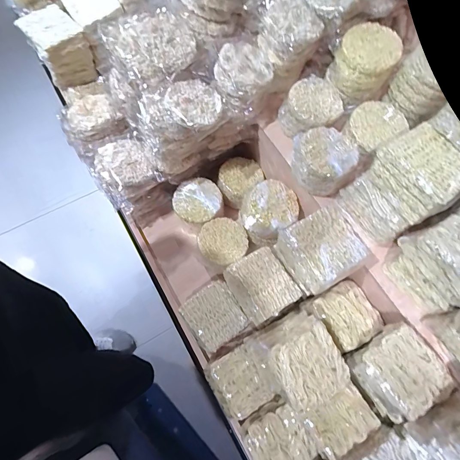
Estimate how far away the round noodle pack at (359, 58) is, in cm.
65.7
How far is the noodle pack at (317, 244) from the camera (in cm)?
60.7
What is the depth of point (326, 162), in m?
0.596
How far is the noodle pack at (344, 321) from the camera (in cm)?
62.0
